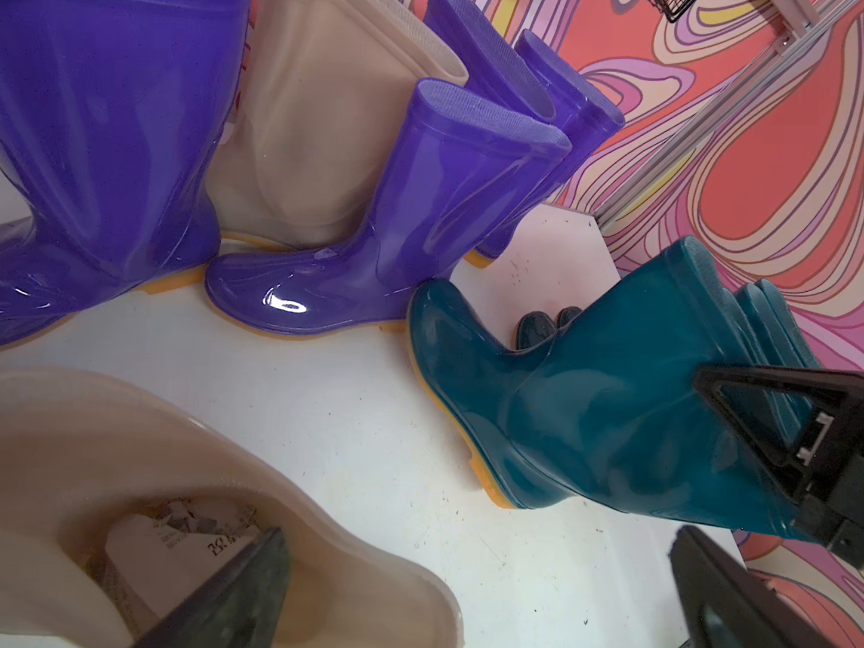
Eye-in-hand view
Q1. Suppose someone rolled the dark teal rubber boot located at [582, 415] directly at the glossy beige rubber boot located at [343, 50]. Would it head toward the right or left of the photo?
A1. Left.

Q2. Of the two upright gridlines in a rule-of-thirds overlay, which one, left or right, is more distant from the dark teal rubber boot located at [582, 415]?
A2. Left.

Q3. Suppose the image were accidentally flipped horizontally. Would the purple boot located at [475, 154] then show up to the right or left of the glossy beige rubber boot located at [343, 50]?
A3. Left.

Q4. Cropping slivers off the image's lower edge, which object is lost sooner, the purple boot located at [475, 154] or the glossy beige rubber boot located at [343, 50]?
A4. The purple boot.

